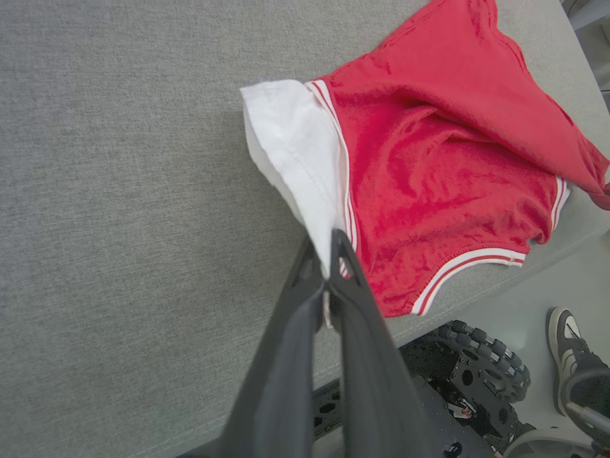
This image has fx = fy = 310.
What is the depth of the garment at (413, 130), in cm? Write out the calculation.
True size ≈ 21.0 cm
Edge pixels: (367, 54), (492, 262)
Apparent size = √((492 − 367)² + (262 − 54)²) = 243 px
Depth = focal length × true size ÷ apparent size = 310 × 21.0 ÷ 243 = 26.8 cm
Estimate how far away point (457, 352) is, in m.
0.475
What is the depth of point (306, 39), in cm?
23.1
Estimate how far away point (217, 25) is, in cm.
20.3
